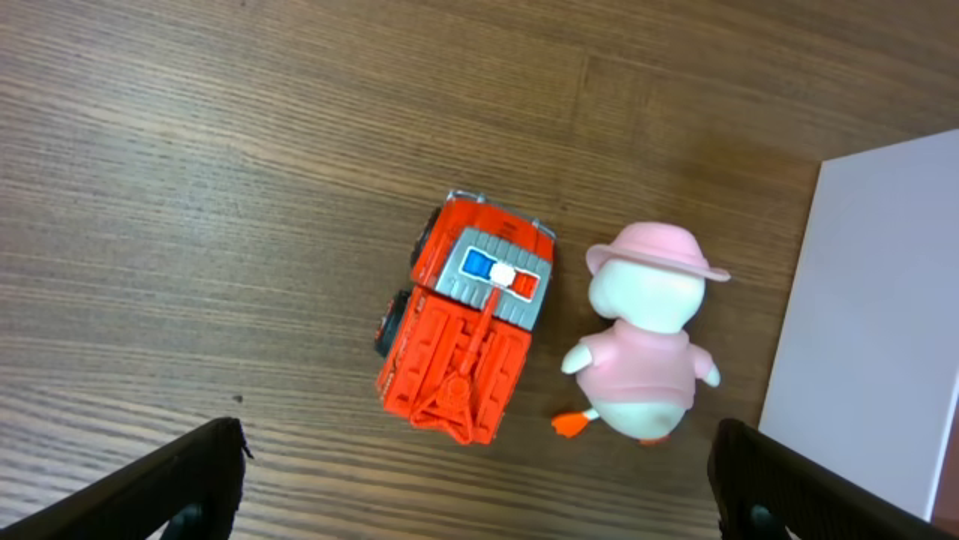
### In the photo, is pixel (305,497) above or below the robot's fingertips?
below

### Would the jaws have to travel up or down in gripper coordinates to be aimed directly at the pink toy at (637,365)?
down

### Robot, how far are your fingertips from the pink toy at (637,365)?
about 145 mm

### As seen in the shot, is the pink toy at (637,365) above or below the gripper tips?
above

